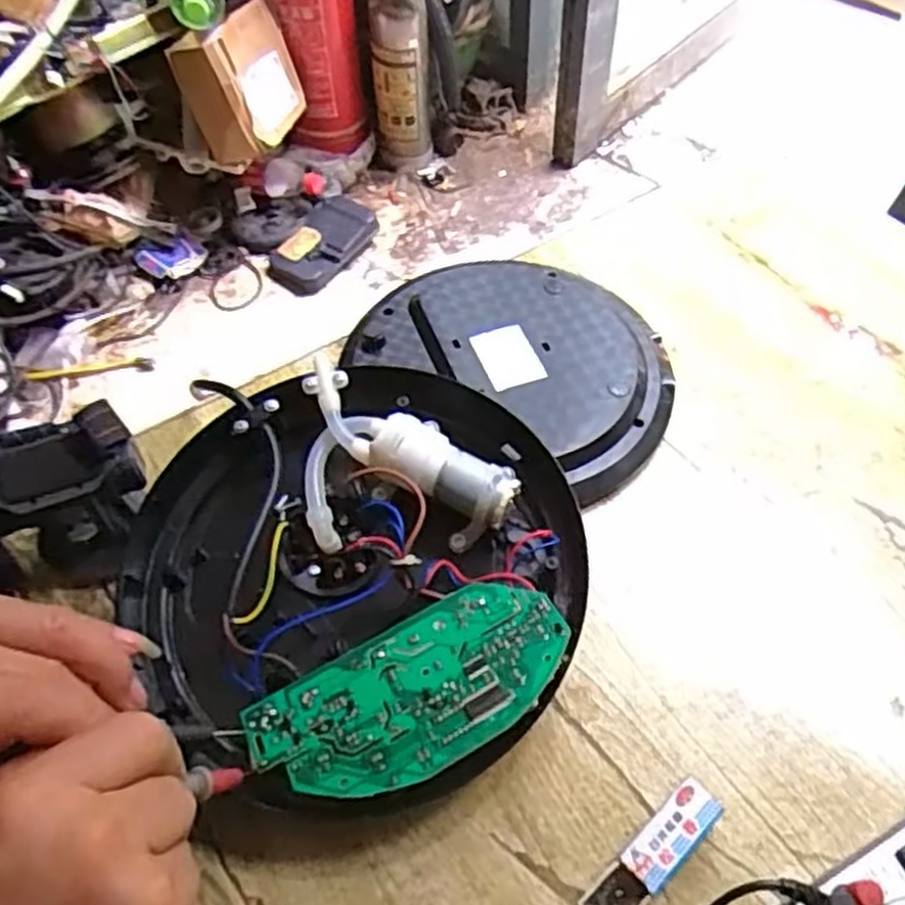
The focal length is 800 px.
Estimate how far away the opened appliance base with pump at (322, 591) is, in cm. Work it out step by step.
Edges: (115, 588), (590, 588)
Actual size ≈ 23.8 cm
Size in the image = 590 - 115 = 475 px
Depth = focal length × actual size / size in the image = 800 × 23.8 / 475 = 40.1 cm
